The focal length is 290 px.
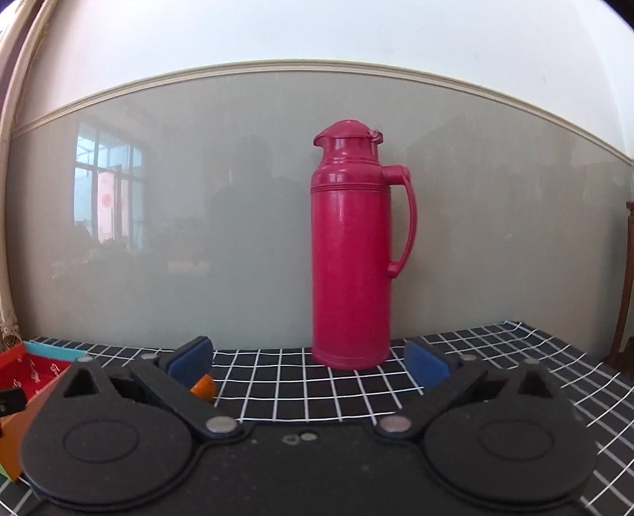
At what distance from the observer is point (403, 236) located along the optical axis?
0.540 m

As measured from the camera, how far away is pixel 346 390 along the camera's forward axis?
38.4 cm

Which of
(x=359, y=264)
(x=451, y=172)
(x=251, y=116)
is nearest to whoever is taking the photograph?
(x=359, y=264)

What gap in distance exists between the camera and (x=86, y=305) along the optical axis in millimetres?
521

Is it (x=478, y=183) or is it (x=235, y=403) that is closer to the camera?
(x=235, y=403)

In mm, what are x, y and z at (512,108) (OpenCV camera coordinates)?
(507, -402, 525)

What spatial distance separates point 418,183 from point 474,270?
8.84 inches

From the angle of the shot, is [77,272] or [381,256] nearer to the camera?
[381,256]

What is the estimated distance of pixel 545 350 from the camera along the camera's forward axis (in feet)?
1.320

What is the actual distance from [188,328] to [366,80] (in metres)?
0.614

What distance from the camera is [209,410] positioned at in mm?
61

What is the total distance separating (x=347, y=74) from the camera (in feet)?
1.629

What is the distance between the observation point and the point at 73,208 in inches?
19.34

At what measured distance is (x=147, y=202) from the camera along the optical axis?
1.660ft

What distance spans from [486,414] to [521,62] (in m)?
0.960

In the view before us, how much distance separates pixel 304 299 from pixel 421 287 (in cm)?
23.5

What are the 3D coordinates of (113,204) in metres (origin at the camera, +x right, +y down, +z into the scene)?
(-0.405, -0.134, 0.500)
